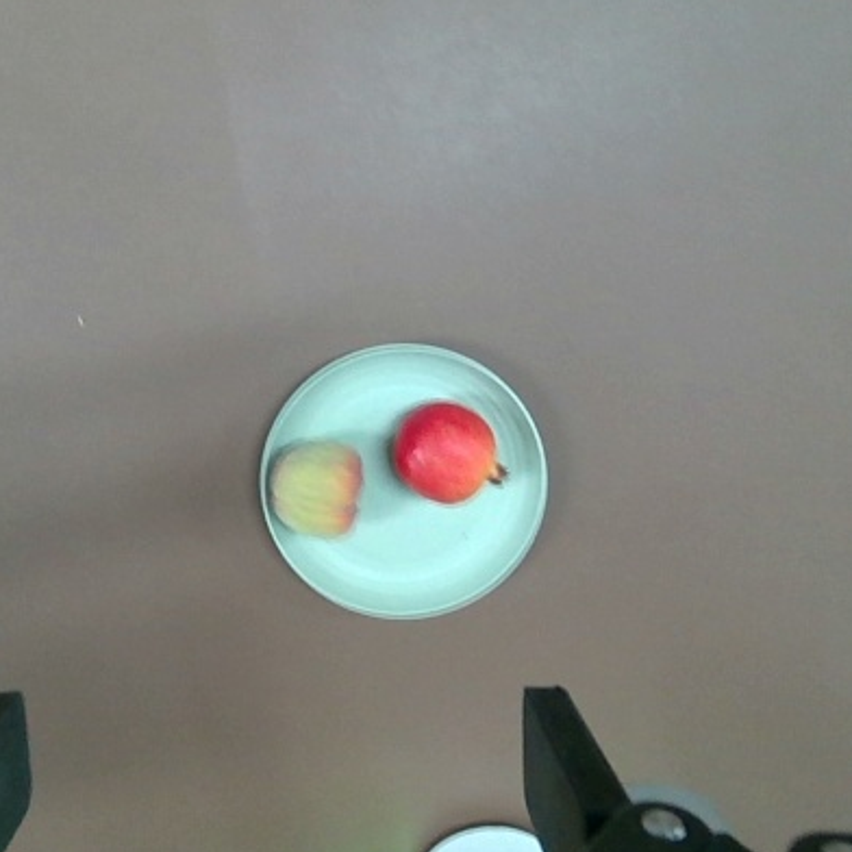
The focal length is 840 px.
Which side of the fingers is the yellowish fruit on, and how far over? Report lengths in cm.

Right 0.6 cm.

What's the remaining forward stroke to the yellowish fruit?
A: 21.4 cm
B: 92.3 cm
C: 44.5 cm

C: 44.5 cm

